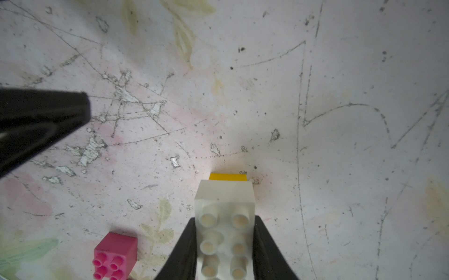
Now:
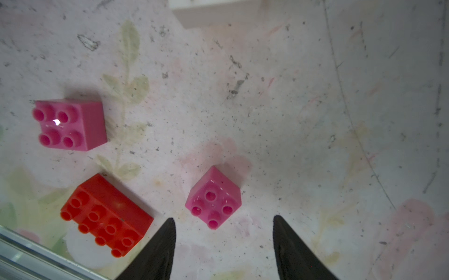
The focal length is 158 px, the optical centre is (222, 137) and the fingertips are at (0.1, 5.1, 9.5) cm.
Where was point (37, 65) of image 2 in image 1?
[93, 210]
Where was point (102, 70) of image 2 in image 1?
[141, 221]
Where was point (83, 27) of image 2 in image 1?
[132, 196]
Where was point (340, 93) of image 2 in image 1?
[309, 259]
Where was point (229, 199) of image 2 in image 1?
out of view
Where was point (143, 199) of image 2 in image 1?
out of view
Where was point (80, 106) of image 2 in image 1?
[125, 256]
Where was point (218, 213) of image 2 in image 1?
out of view
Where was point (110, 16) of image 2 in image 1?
[152, 194]
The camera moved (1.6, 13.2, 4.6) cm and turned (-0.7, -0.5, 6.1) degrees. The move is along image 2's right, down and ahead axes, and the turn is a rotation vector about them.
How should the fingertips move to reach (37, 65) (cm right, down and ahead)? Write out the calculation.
In image 1: (93, 210)
Lens distortion: small
Without the rotation = (93, 210) rotated by (0.7, 0.5, -6.1) degrees = (104, 220)
Shift in y = 220 − 65 = 155 px
Pixels from centre = 220 − 137 = 83 px
Depth = (focal length × move down − pixels from centre × move ahead) ÷ shift = (158 × 13.2 − 83 × 4.6) ÷ 155 = (2085.6 − 381.8) ÷ 155 = 1703.8 ÷ 155 = 11.0 cm
Right of the camera ≈ -13.0 cm
Down from the camera ≈ -4.7 cm
Offset = (right, down, depth) − fingertips = (-13.0, -4.7, 11.0) − (0.1, 5.1, 9.5) = (-13.1, -9.8, 1.5) cm
Between the fingers? no
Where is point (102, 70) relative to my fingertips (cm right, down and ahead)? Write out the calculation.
In image 1: (141, 221)
Lens distortion: small
Without the rotation = (141, 221) rotated by (0.7, 0.5, -6.1) degrees = (152, 226)
Shift in y = 226 − 70 = 156 px
Pixels from centre = 226 − 137 = 89 px
Depth = (focal length × move down − pixels from centre × move ahead) ÷ shift = (158 × 13.2 − 89 × 4.6) ÷ 156 = (2085.6 − 409.4) ÷ 156 = 1676.2 ÷ 156 = 10.7 cm
Right of the camera ≈ -8.2 cm
Down from the camera ≈ -4.3 cm
Offset = (right, down, depth) − fingertips = (-8.2, -4.3, 10.7) − (0.1, 5.1, 9.5) = (-8.3, -9.4, 1.2) cm
Between the fingers? no
